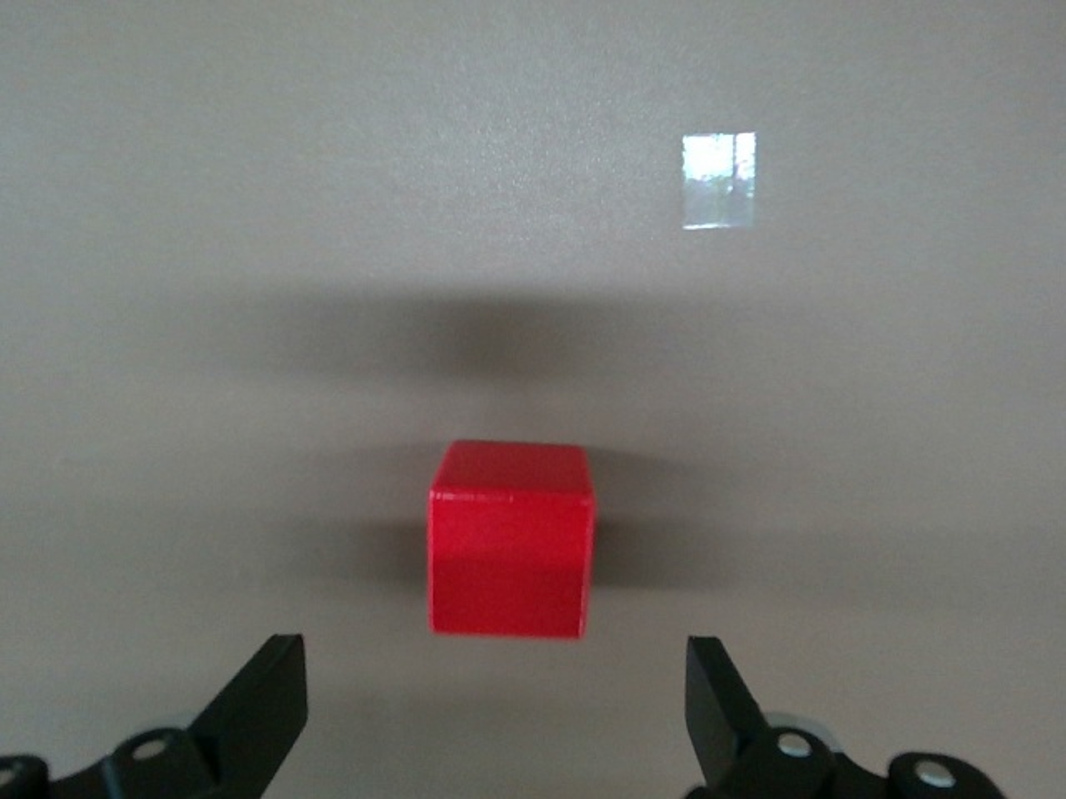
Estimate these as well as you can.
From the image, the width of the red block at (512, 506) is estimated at 49mm.
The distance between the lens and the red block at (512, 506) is 191mm.
